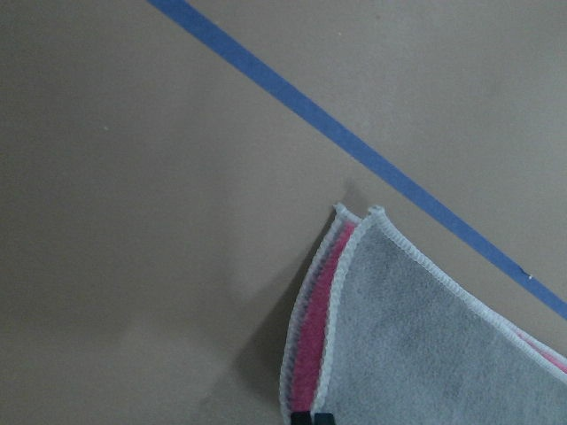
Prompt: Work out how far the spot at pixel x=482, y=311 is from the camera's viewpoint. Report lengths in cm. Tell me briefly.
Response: Estimated at 24.3 cm.

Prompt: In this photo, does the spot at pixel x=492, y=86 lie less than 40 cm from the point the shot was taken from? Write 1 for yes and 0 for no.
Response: 1

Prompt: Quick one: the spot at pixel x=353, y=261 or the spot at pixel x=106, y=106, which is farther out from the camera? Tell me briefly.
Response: Probably the spot at pixel x=353, y=261.

